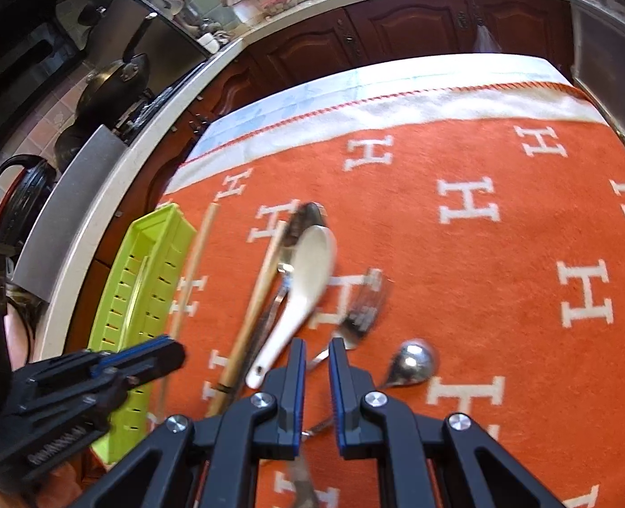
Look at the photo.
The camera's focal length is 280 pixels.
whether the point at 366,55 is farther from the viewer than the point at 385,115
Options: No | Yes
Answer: Yes
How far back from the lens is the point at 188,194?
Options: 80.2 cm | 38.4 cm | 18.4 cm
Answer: 38.4 cm
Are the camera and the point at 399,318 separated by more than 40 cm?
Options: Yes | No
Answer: No
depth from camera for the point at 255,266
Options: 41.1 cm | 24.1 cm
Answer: 24.1 cm
